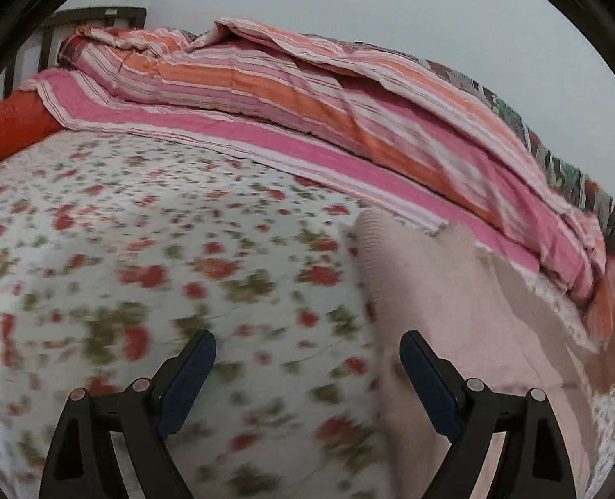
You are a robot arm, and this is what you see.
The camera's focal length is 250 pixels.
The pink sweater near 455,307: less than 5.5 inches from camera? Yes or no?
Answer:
No
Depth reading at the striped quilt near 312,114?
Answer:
13.1 inches
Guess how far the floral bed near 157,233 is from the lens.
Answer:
6.2 inches
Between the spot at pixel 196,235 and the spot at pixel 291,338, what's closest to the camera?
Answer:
The spot at pixel 291,338
